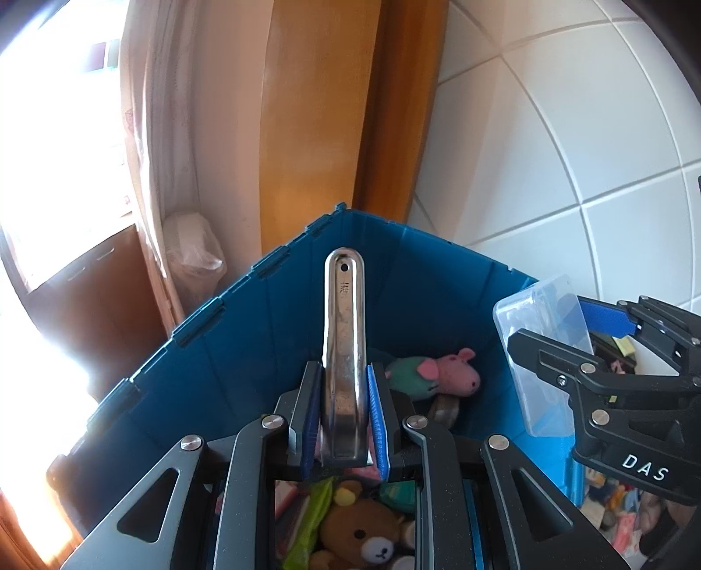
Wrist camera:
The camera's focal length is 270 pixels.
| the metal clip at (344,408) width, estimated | 2.0 cm |
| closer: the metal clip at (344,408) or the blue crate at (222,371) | The metal clip |
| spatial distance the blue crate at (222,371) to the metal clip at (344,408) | 20.5 cm |
